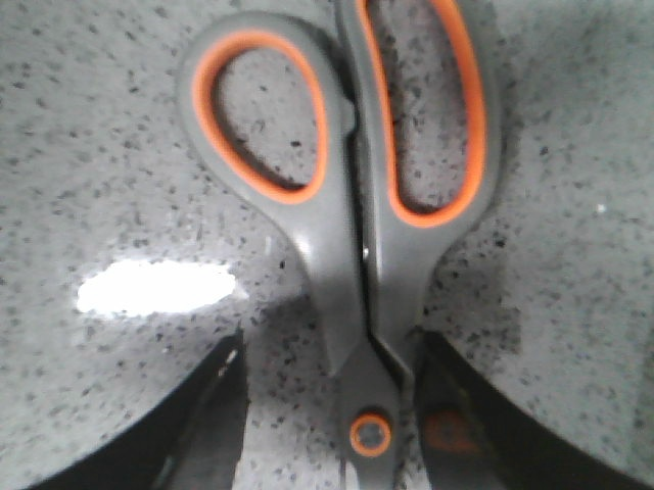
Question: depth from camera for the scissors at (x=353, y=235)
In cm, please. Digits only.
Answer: 13

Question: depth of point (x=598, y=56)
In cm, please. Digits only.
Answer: 14

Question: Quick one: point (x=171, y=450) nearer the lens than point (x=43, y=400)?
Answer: Yes

